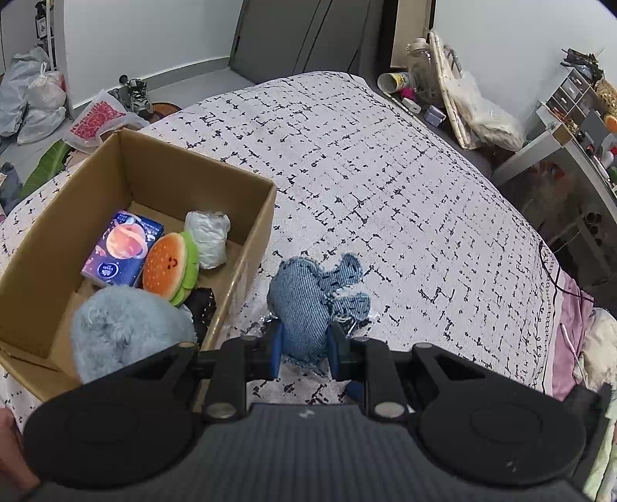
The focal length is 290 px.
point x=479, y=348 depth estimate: 27.1 centimeters
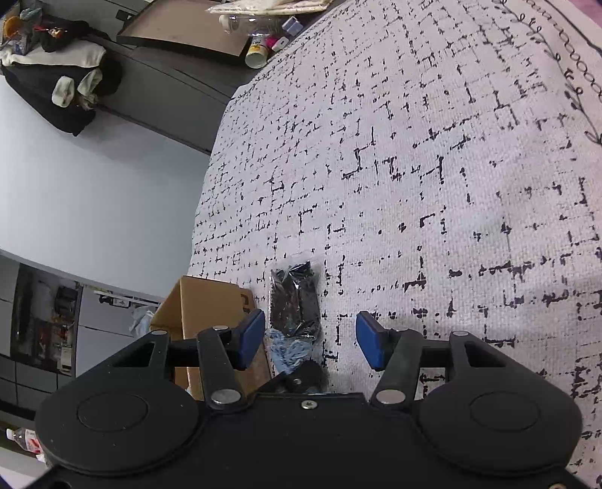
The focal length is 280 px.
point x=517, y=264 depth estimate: 12.5 centimeters
